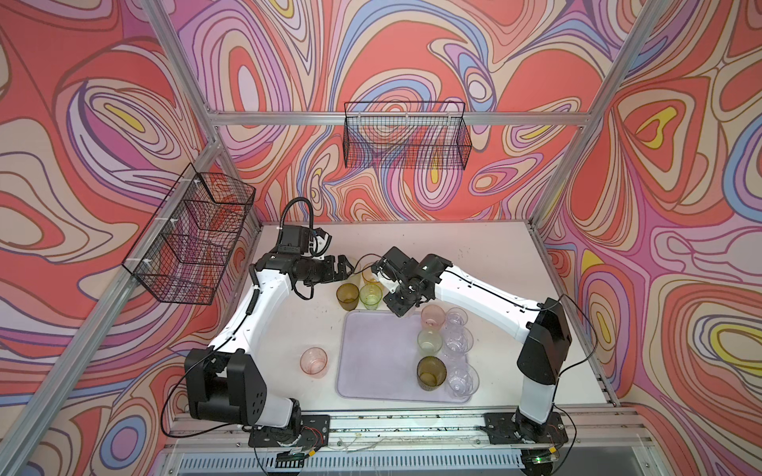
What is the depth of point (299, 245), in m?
0.658
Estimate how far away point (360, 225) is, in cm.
126.3
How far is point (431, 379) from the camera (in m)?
0.834
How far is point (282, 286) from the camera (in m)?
0.552
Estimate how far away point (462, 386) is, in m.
0.819
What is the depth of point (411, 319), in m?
0.949
